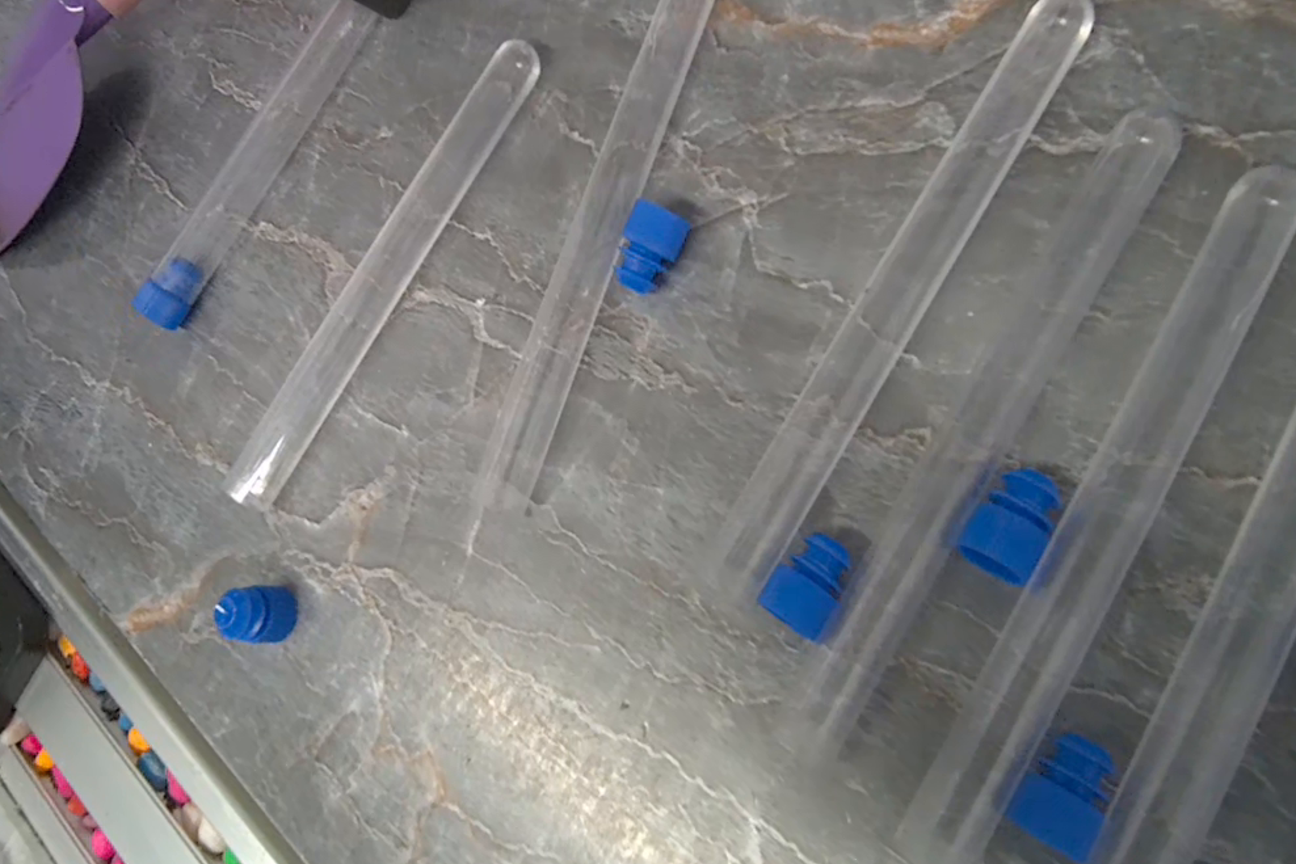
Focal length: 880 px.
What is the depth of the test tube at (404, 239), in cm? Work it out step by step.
Actual size ≈ 15.6 cm
Endpoints: (240, 501), (527, 44)
Size in pixels = √((527 - 240)² + (501 - 44)²) = 540 px
Depth = focal length × actual size / size in pixels = 880 × 15.6 / 540 = 25.4 cm
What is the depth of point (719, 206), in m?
0.23
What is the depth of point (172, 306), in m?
0.29
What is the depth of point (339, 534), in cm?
25.9
